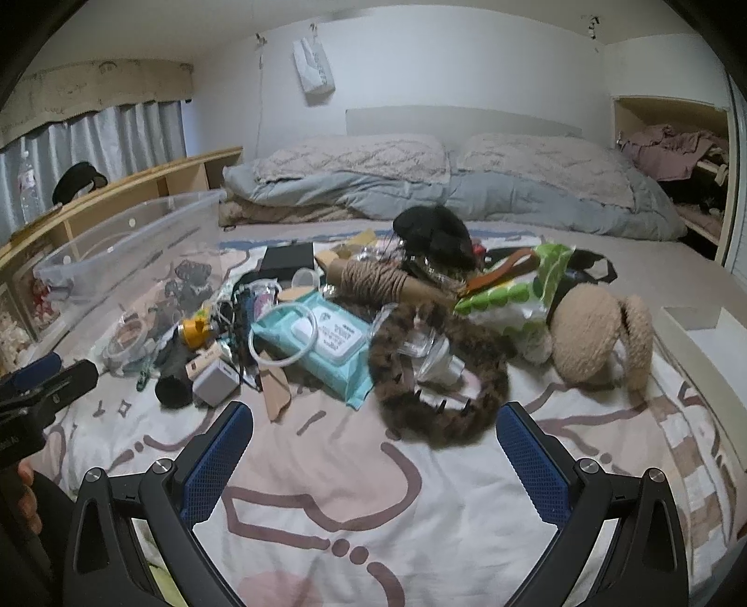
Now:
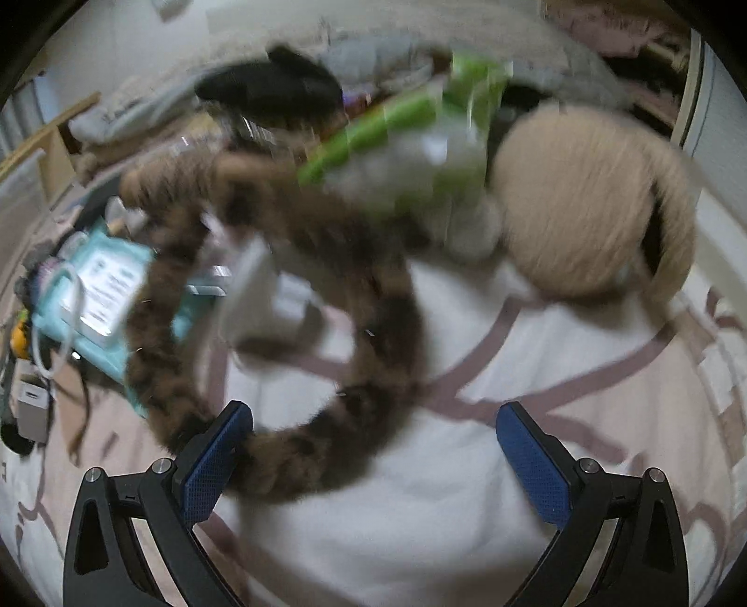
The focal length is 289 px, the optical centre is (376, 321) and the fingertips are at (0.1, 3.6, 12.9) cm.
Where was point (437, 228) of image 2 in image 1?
[521, 346]
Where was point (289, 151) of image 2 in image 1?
[449, 288]
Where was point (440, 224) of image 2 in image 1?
[522, 345]
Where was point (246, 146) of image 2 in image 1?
[422, 274]
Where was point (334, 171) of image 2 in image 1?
[479, 310]
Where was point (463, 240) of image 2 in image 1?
[533, 354]
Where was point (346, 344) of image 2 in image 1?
[474, 392]
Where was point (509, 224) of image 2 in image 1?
[555, 347]
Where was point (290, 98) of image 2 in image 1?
[451, 254]
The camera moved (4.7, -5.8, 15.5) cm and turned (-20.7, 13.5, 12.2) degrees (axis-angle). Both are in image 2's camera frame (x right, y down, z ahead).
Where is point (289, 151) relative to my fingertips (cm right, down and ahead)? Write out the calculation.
Same point in image 1: (449, 288)
Lens distortion: too large to triangulate
Depth by eye ~ 16.4 cm
Right of the camera ~ -5.8 cm
Down from the camera ~ -11.5 cm
Offset = (right, down, depth) - fingertips = (-5.8, -11.5, 16.4) - (0.1, 3.6, 12.9) = (-5.9, -15.1, 3.5) cm
Is that point where the fingertips would close? no
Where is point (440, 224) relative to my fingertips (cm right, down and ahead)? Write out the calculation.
Same point in image 1: (522, 345)
Lens distortion: small
Corrected for the turn = (522, 345) rotated by (20.7, -13.5, -12.2) degrees = (440, 217)
Parallax in y = 217 - 224 = -7 px, too small to triangulate
Depth by eye ~ 15.1 cm
Right of the camera ~ 3.5 cm
Down from the camera ~ -5.4 cm
Offset = (right, down, depth) - fingertips = (3.5, -5.4, 15.1) - (0.1, 3.6, 12.9) = (3.4, -9.0, 2.2) cm
Is that point where the fingertips would close? no
